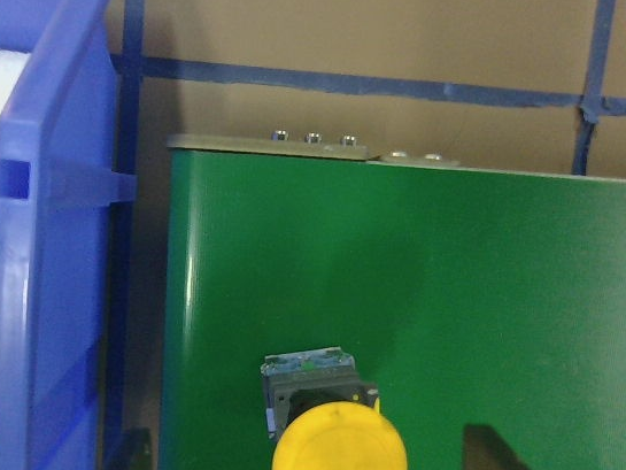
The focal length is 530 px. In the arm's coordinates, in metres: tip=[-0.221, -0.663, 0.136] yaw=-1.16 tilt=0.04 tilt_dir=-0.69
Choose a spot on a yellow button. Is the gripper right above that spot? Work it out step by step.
Yellow button: at (335, 455)
Spot straight below the gripper: (302, 443)
Offset right in the picture ≈ 0.010 m
Offset up in the picture ≈ -0.002 m
Picture right, in the arm's axes = (cos(yaw), sin(yaw)) = (cos(-1.16), sin(-1.16)) = (0.399, -0.917)
Picture up, in the arm's axes = (-sin(yaw), cos(yaw)) = (0.917, 0.399)
Move = offset right × picture right + offset up × picture up = 0.010 × (0.399, -0.917) + (-0.002) × (0.917, 0.399) = (0.002, -0.010) m
Goal = tip + move = (-0.221, -0.663) + (0.002, -0.010) = (-0.219, -0.673) m
Distance to move = √(0.002² + (-0.010)²) = 0.010 m
Lined up (within 0.02 m)? 0.010 < 0.02, so yes
